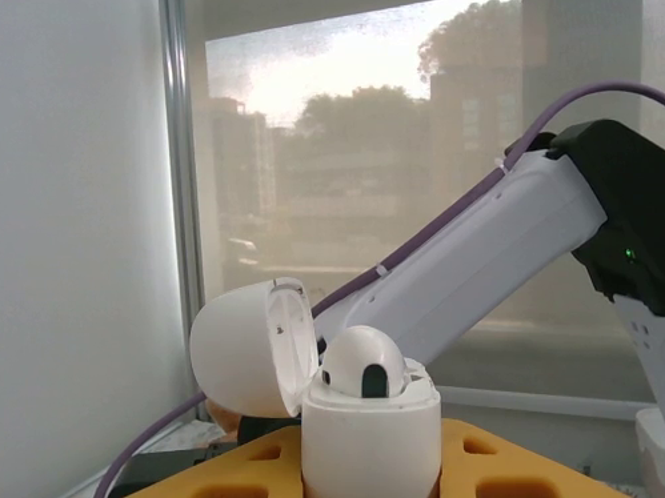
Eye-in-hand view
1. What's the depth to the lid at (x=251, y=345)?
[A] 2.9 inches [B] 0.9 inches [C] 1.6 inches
A
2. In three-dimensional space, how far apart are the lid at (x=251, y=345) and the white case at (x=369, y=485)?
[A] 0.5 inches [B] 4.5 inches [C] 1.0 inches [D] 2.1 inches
C
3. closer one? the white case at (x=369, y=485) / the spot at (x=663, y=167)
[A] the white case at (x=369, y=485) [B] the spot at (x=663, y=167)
A
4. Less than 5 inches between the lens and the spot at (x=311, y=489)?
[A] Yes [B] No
A
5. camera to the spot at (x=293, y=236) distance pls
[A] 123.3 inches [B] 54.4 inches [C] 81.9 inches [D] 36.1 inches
D
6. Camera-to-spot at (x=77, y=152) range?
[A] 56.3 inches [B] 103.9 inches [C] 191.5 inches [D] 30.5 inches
D
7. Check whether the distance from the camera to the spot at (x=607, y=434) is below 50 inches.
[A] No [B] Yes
B
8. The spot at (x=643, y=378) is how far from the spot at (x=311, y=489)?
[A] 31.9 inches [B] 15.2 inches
A
